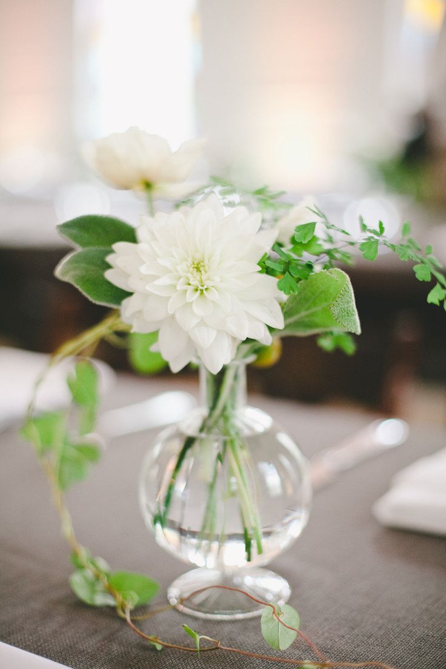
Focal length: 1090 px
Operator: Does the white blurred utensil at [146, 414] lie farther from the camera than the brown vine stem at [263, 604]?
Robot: yes
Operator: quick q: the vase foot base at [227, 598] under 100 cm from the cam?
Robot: yes
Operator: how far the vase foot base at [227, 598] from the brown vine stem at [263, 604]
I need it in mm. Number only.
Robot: 42
